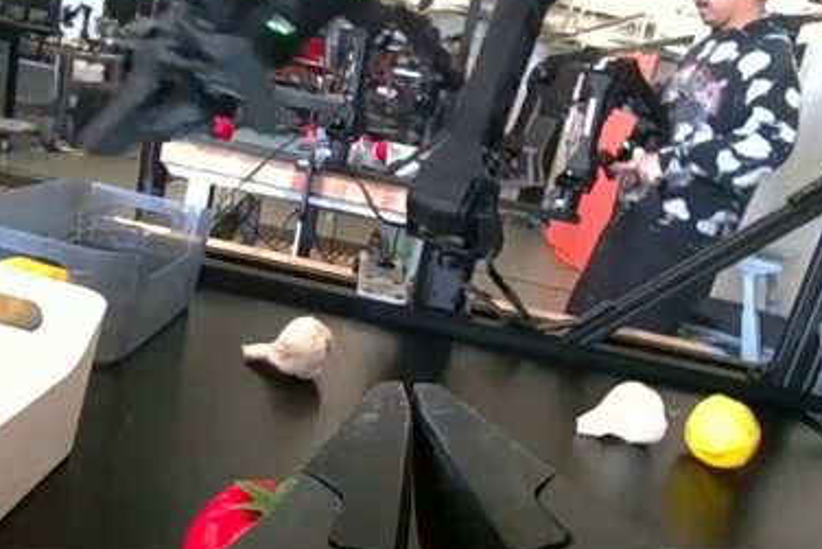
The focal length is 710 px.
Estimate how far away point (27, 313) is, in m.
0.375
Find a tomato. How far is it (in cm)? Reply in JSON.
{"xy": [226, 510], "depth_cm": 25.5}
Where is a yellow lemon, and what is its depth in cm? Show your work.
Position in the image: (722, 431)
Edge pixels: (706, 464), (738, 401)
Apparent span = sqrt((738 - 706)^2 + (464 - 401)^2) = 71 px
True span: about 5.3 cm
Distance from the camera = focal length * true span / apparent span = 710 * 5.3 / 71 = 53.0 cm
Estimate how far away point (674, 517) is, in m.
0.442
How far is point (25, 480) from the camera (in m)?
0.319
